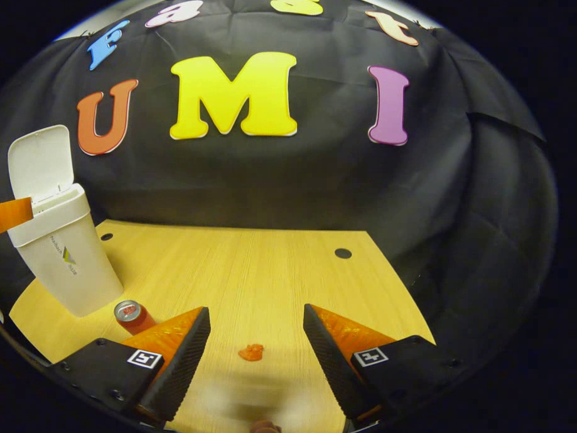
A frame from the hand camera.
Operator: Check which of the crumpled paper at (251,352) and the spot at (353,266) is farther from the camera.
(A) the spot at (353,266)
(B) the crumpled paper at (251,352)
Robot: (A)
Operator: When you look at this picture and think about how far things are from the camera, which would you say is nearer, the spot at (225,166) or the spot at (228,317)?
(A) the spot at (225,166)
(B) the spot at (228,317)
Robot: (B)
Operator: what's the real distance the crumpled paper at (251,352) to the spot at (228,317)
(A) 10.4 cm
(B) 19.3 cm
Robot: (A)
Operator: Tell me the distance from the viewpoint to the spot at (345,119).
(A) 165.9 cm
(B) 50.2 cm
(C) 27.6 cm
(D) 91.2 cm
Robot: (B)
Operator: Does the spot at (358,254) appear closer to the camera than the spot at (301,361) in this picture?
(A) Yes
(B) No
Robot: (B)
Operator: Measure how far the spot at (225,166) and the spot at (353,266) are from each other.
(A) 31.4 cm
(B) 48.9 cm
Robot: (B)
